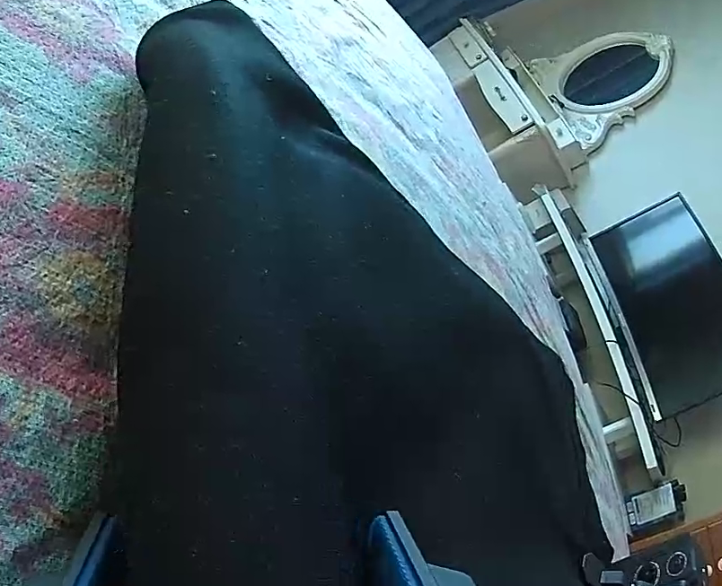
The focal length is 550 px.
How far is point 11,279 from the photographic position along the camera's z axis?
0.111 m

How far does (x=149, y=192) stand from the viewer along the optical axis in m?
0.135

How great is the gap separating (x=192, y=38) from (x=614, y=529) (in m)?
0.866

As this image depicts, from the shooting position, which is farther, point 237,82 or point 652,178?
point 652,178

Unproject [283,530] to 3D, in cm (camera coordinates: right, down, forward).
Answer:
(-1.4, 4.5, 9.7)

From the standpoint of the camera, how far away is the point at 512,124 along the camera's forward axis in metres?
2.436

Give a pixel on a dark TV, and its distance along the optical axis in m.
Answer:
(677, 305), 1.809 m

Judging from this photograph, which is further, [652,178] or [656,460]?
[652,178]

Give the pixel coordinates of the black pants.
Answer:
(291, 340)

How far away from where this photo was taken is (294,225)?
15.4 cm

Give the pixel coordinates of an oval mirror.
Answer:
(602,74)

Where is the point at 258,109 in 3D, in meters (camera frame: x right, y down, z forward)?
(-0.032, -0.063, 0.178)

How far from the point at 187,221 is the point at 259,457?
2.36 inches

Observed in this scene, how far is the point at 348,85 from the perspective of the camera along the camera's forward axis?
0.494m

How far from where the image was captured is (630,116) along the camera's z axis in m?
2.554

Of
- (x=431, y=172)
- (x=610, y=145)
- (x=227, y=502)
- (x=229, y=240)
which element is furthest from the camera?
(x=610, y=145)

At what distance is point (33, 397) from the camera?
0.102 meters

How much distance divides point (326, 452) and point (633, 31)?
137.12 inches

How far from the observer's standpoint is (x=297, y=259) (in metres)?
0.147

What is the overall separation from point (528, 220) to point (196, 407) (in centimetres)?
240.5
